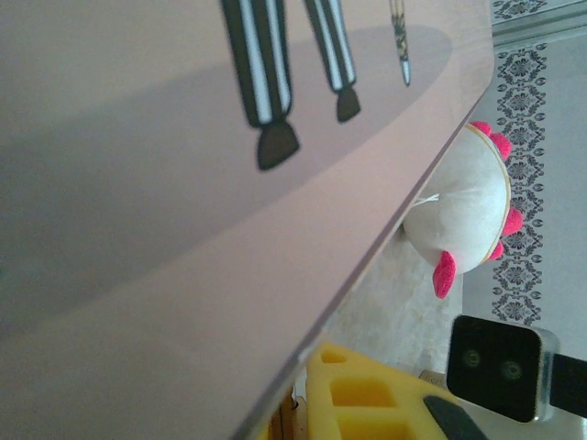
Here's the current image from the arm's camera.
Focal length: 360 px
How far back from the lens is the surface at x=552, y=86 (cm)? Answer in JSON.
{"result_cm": 59.1}

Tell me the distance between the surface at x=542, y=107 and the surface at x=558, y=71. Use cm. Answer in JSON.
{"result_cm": 6.1}

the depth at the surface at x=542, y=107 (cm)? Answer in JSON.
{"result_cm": 59.8}

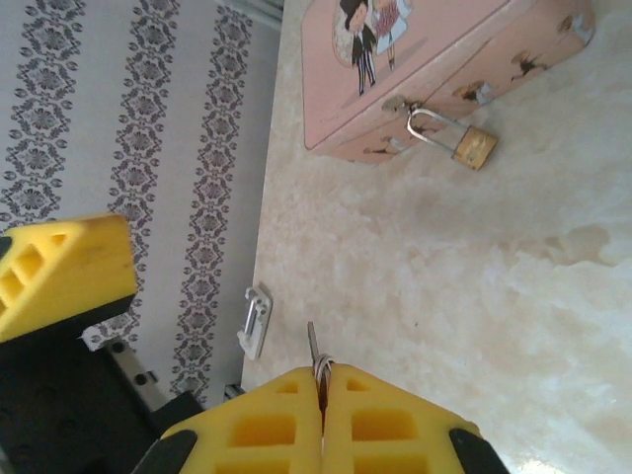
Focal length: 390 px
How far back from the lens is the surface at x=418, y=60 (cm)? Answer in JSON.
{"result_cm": 28.4}

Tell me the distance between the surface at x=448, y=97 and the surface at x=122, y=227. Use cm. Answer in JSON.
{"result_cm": 27.4}

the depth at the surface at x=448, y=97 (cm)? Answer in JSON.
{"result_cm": 31.5}

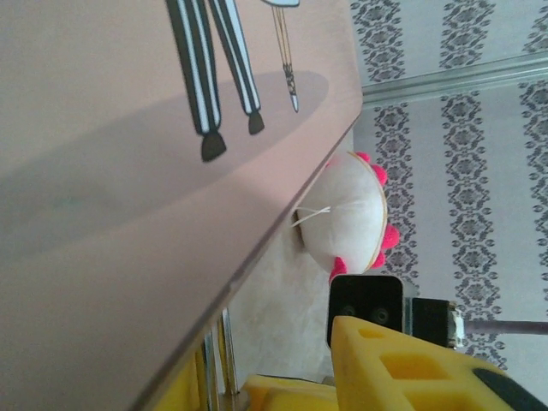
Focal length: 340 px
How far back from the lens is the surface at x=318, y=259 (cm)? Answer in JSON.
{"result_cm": 31.2}

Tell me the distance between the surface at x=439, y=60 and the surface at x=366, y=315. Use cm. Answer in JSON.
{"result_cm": 63.6}

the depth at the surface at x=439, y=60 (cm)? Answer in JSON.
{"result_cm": 63.7}

